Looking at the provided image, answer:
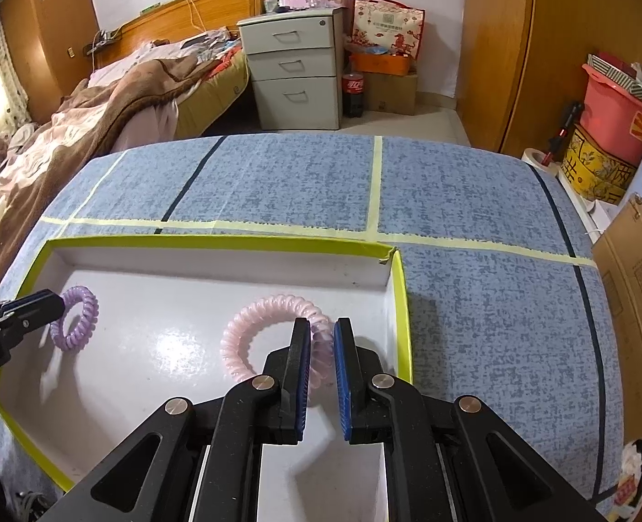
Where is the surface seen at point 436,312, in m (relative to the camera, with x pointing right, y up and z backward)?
(0.060, -0.027, -0.137)

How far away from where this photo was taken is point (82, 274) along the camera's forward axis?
0.554 ft

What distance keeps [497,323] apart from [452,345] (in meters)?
0.031

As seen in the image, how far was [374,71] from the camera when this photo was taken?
3.671 ft

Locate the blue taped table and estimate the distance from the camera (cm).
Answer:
(481, 205), 17.8 cm

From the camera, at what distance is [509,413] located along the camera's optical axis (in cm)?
9.9

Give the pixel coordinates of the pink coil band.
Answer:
(272, 339)

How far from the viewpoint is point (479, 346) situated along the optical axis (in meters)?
0.122

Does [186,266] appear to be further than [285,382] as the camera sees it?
Yes

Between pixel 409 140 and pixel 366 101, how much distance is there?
126.0 cm

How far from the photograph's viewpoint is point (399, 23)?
0.930 meters

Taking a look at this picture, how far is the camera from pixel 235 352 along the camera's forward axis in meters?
0.127

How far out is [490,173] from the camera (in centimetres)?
19.7

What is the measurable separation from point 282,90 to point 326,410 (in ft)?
4.180

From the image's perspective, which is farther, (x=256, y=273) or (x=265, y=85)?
(x=265, y=85)

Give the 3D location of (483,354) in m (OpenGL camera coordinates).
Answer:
(0.082, -0.047, -0.120)

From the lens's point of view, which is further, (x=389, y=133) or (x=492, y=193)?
(x=389, y=133)

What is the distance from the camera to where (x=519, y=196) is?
0.181m

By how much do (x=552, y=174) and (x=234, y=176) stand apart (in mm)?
919
